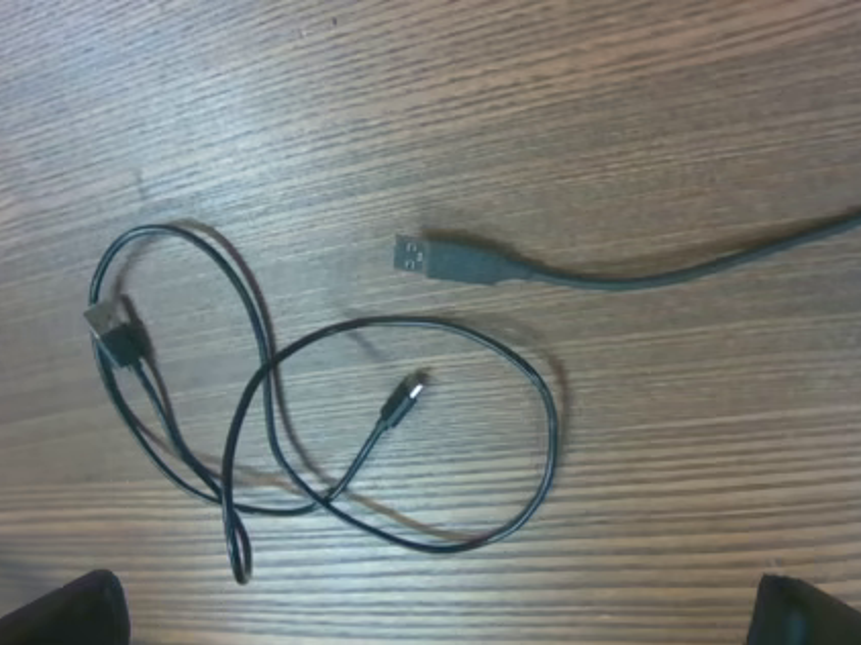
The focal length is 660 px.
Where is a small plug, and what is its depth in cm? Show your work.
Position in the image: (117, 327)
Endpoints: (103, 303), (134, 365)
Span in pixels = √((134 − 103)² + (365 − 303)²) = 69 px
Physical span ≈ 2.9 cm
Distance = focal length × physical span / span in pixels = 660 × 2.9 / 69 = 27.7 cm
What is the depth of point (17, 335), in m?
0.306
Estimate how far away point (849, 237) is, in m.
0.205
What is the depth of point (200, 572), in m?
0.334
